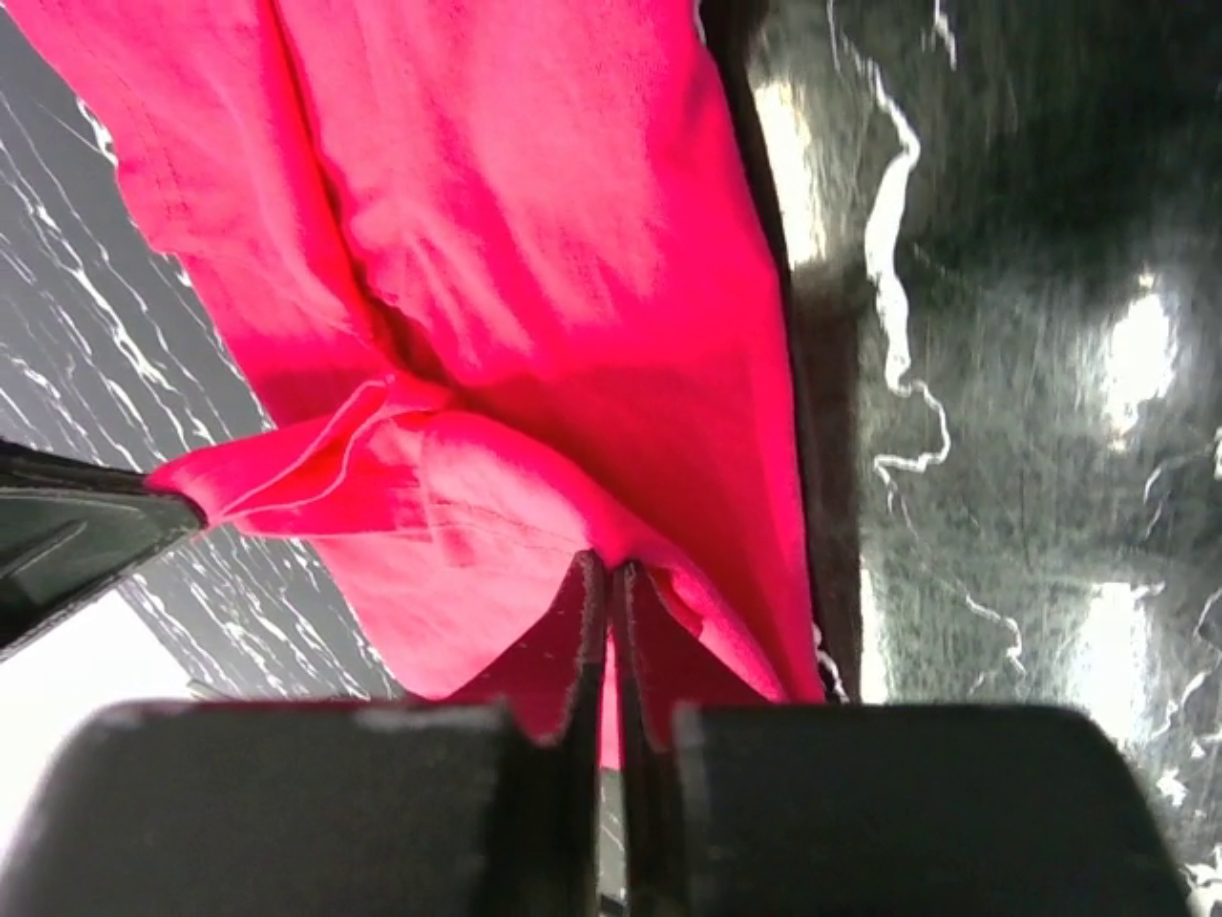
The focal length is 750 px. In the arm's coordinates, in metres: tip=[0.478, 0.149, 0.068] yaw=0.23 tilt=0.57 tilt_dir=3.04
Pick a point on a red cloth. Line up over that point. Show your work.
Red cloth: pixel (461, 224)
Going straight down, the gripper lands at: (713, 439)
Gap right in the image ≈ -0.070 m
Gap up in the image ≈ 0.041 m
Image right, in the arm's axes = (cos(yaw), sin(yaw)) = (cos(0.23), sin(0.23)) = (0.974, 0.228)
Image up, in the arm's axes = (-sin(yaw), cos(yaw)) = (-0.228, 0.974)
Move = gap right × image right + gap up × image up = -0.070 × (0.974, 0.228) + 0.041 × (-0.228, 0.974) = (-0.078, 0.024) m
New position = tip + move = (0.478, 0.149) + (-0.078, 0.024) = (0.400, 0.173) m
Distance to move = √((-0.078)² + 0.024²) = 0.082 m
Lined up before moving (within 0.02 m)? 0.082 ≥ 0.02, so no
